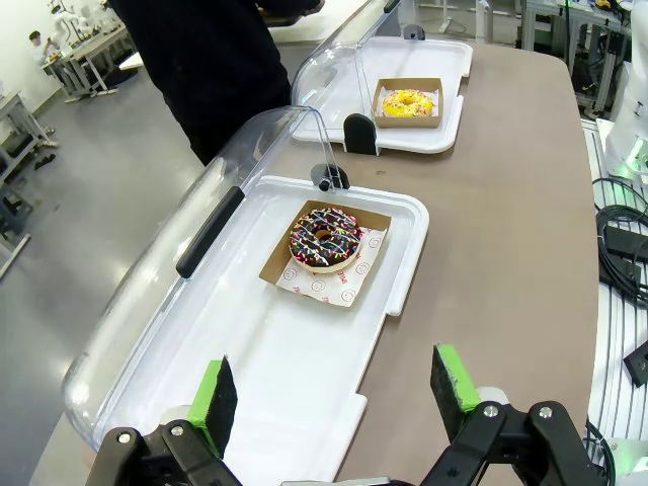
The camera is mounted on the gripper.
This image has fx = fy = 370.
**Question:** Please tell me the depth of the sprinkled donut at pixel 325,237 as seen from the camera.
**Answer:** Roughly 18.5 inches.

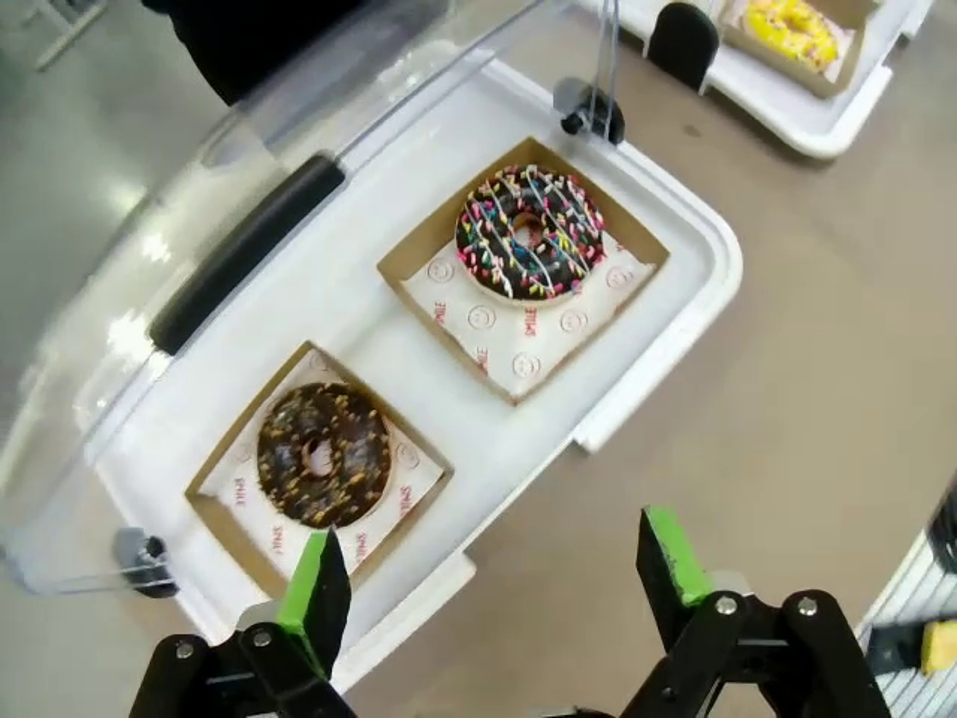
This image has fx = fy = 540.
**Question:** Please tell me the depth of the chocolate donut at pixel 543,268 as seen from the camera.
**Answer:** Roughly 12.7 inches.

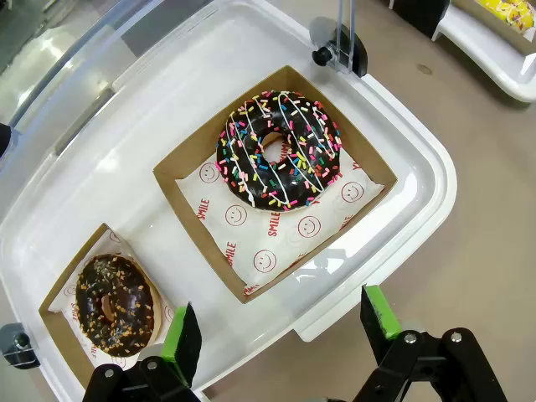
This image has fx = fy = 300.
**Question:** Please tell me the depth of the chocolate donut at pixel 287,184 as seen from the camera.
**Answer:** Roughly 8.3 inches.

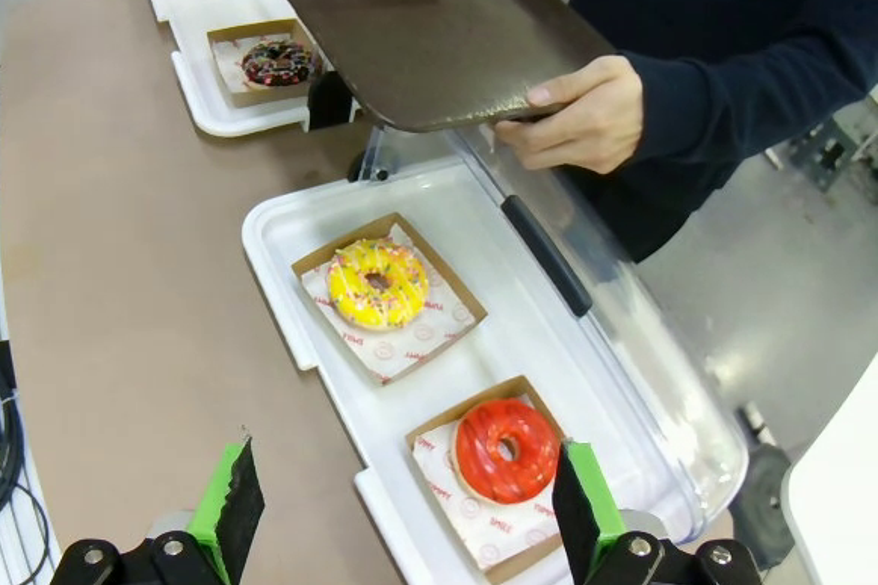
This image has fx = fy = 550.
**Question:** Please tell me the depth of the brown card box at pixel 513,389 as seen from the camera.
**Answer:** Roughly 18.9 inches.

